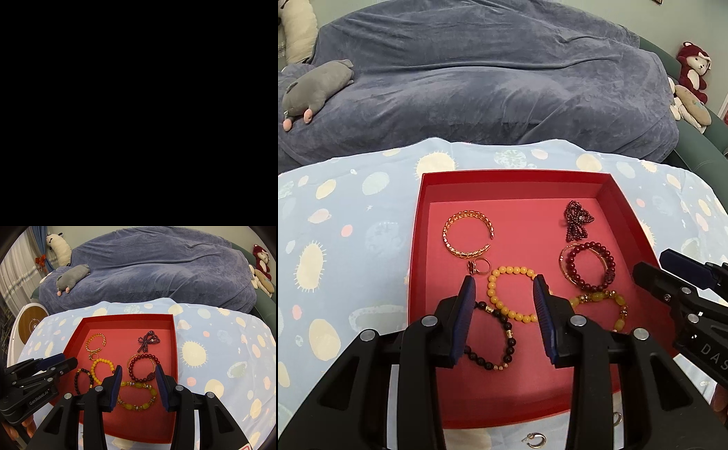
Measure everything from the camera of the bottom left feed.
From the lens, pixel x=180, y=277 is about 60.2 cm away.
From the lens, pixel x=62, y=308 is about 84.4 cm away.
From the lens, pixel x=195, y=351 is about 21.4 cm away.
